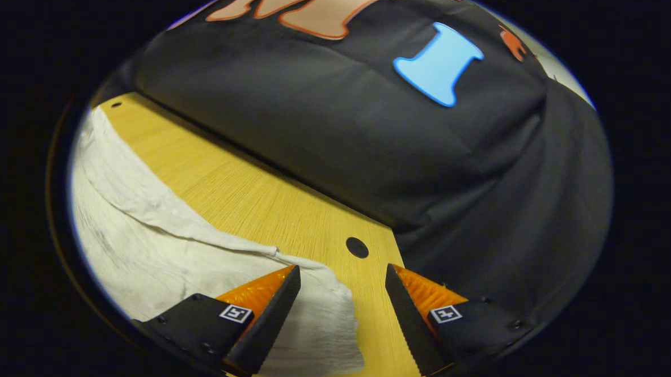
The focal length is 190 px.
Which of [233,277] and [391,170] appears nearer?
[233,277]

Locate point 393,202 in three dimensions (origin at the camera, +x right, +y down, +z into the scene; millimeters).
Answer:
(140, 39, 423)

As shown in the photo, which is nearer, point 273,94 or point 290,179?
point 273,94

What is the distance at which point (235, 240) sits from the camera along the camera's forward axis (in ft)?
0.632

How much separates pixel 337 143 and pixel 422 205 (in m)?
0.294

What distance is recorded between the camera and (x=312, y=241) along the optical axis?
0.286 m

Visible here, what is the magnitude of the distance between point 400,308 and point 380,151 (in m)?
0.302

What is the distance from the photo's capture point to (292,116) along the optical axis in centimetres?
28.5

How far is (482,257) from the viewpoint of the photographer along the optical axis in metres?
0.393

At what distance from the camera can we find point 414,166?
0.363m

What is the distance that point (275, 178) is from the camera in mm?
371

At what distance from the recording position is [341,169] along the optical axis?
14.23 inches

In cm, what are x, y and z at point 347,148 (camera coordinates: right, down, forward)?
(2.3, -8.5, 33.0)

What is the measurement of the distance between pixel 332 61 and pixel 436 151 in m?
0.294

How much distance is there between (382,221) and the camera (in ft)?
1.570

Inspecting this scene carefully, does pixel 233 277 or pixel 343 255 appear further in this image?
pixel 343 255

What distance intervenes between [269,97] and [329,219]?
29.1 centimetres

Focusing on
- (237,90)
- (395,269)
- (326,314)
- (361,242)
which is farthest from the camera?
(361,242)

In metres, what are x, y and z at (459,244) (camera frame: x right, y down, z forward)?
(0.410, 0.210, 0.472)

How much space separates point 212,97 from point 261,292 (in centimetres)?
36.3

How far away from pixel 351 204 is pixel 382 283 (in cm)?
22.2

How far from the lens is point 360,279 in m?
0.263

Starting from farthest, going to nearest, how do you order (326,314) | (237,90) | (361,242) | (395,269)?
1. (361,242)
2. (237,90)
3. (326,314)
4. (395,269)
